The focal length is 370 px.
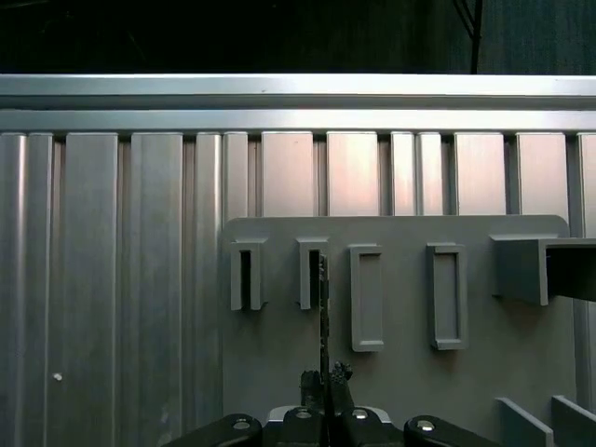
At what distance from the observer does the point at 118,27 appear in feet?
3.422

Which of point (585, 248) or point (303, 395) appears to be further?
point (585, 248)

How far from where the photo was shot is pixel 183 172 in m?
0.224

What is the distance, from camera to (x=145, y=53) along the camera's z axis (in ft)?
3.409

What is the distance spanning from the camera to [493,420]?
0.214 metres

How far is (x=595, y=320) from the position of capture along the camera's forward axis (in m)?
0.224

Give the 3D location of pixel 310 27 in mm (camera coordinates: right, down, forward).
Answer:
(40, -577, 1053)

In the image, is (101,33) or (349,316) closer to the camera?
(349,316)

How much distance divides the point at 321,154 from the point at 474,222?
0.329 feet

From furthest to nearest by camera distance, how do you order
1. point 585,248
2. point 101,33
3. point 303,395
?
point 101,33
point 585,248
point 303,395

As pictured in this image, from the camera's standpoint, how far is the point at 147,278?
21.9 centimetres

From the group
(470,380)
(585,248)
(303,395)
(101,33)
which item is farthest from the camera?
(101,33)

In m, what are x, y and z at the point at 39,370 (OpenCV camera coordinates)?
(-0.151, 0.084, 0.215)

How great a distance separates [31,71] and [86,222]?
3.670 ft

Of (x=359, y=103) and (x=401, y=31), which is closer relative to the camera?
(x=359, y=103)

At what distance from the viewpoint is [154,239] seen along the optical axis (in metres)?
0.220

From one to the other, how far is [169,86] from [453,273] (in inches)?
7.91

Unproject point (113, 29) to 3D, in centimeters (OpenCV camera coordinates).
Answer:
(-52.4, -56.9, 104.2)

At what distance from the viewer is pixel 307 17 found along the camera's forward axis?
1.055m

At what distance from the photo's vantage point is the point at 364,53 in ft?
3.455

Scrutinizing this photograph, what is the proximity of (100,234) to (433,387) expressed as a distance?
217mm

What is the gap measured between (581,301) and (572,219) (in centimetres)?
5.1

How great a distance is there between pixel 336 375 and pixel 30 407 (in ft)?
0.617
